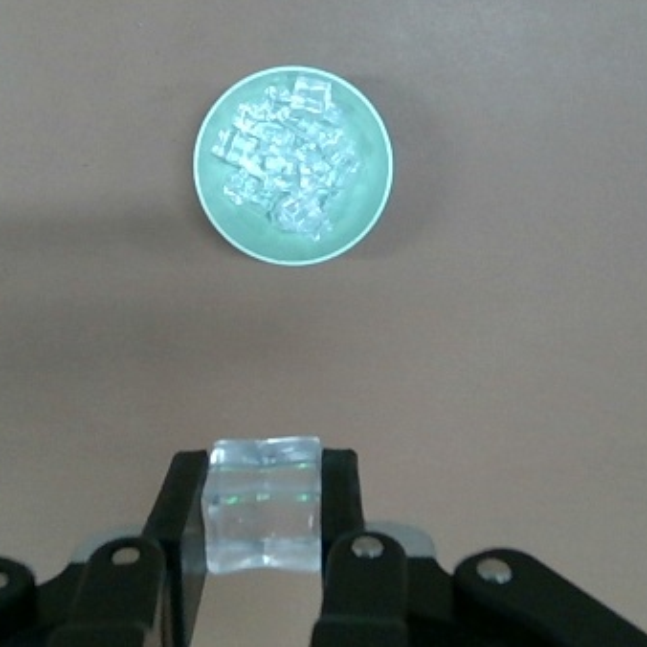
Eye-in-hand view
Any idea how wide the pale green bowl is? Report lengths in millimeters. Answer: 137 millimeters or so.
If I'm looking through this camera, how far away is the pale green bowl? Report lengths in millimeters. Answer: The depth is 520 millimeters.
